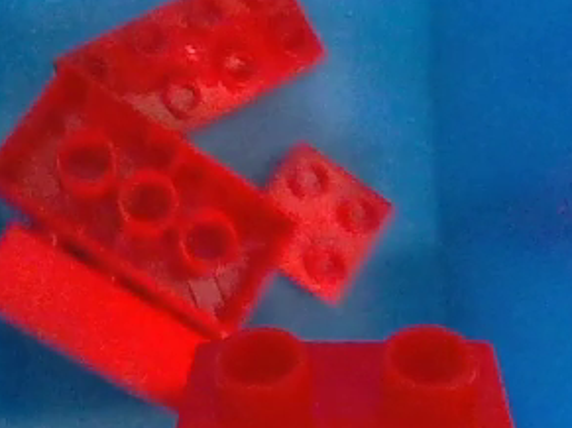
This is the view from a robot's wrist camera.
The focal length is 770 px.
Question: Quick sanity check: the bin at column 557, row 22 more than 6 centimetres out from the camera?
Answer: yes

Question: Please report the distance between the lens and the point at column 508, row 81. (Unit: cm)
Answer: Roughly 18.2 centimetres from the viewpoint.

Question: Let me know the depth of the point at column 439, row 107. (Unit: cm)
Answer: Estimated at 22.3 centimetres.

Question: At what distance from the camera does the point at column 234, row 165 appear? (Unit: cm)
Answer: 21.9 centimetres.

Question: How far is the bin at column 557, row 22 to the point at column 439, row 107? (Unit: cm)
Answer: That's roughly 6.5 centimetres.

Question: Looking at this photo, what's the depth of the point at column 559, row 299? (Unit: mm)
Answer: Depth: 164 millimetres.

